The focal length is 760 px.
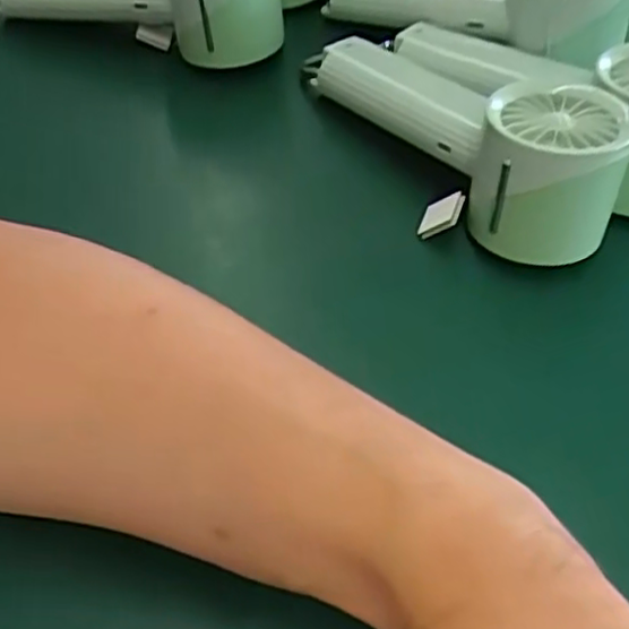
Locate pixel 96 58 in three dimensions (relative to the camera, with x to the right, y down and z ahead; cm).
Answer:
(-13.1, -15.4, 45.0)

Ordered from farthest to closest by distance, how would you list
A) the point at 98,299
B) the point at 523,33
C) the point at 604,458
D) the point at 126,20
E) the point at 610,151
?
1. the point at 126,20
2. the point at 523,33
3. the point at 604,458
4. the point at 610,151
5. the point at 98,299

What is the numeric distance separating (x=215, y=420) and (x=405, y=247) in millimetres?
177

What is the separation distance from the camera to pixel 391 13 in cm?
46.0

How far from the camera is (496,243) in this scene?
13.65 inches

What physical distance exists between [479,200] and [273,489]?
192 millimetres

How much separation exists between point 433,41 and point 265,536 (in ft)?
0.983

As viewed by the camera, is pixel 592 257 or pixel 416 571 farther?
pixel 592 257

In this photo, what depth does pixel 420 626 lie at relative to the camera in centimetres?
19.0

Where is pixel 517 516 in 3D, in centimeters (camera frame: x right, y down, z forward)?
(5.2, 5.2, 19.7)

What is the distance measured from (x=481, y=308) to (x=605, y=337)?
0.188ft

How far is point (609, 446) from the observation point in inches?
13.82

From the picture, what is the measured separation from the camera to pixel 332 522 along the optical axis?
202 mm

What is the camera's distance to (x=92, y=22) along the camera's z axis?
0.437 meters

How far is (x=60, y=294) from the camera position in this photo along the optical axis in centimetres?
23.6

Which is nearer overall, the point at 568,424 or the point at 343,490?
the point at 343,490

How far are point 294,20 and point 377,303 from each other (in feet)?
0.657

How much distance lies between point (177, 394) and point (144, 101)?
285 mm

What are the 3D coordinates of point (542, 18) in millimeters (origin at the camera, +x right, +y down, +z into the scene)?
(117, -152, 394)

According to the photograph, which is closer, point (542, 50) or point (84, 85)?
point (542, 50)

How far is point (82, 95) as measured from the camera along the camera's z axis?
461mm

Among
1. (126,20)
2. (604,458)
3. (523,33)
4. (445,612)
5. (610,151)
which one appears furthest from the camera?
(126,20)

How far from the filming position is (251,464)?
0.696ft
